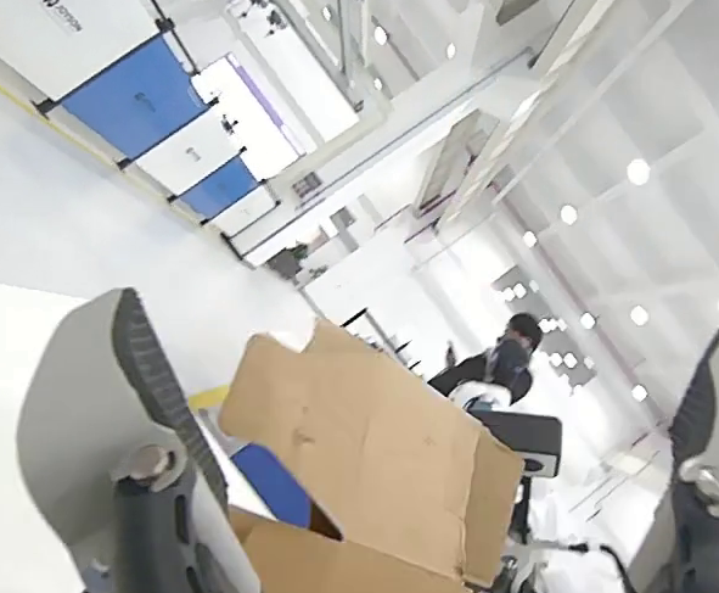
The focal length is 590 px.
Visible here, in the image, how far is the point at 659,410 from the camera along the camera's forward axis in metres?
7.061

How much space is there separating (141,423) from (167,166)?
599.4 cm

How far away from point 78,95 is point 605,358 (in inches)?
249.58

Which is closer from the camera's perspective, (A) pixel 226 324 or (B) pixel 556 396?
(A) pixel 226 324

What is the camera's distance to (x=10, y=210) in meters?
2.747

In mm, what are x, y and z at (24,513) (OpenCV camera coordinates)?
(-213, 138, 387)

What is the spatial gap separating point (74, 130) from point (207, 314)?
5.669ft

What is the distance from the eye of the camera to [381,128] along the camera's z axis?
5967 mm

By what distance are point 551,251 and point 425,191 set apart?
184.2 centimetres

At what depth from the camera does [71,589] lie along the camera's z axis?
0.372 meters

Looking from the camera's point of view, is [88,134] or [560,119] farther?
[560,119]

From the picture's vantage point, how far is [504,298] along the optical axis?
7439 mm

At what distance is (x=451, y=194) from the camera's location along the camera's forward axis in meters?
7.663

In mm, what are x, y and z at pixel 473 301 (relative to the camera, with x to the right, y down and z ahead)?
(1477, 64, 7430)

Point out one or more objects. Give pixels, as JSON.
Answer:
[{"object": "carton", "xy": [366, 494]}]

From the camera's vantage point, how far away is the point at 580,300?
24.382 ft

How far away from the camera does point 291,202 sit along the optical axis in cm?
677.5

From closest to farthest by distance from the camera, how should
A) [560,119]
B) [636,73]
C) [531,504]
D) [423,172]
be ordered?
[531,504] < [636,73] < [560,119] < [423,172]
